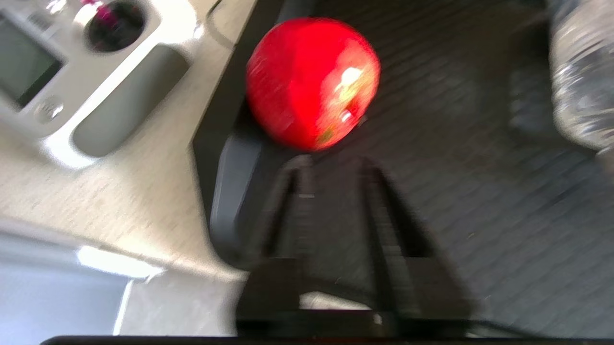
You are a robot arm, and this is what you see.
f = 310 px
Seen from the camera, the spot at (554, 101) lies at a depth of 0.235 metres.
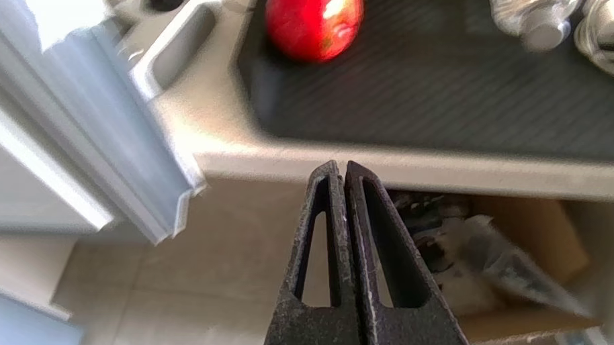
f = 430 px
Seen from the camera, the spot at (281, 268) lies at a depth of 1.210 metres.
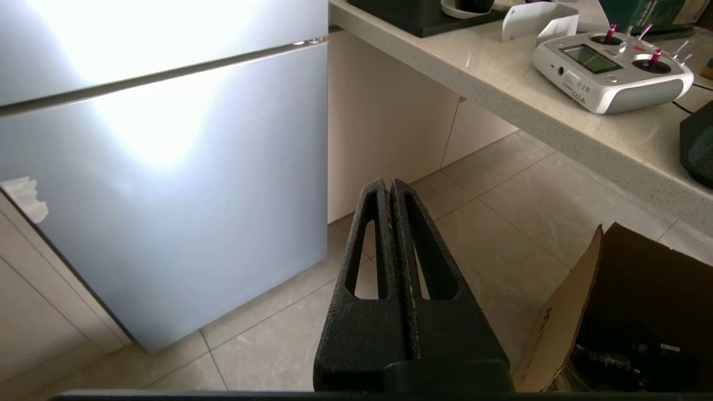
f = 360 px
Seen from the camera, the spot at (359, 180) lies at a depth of 1.277 metres.
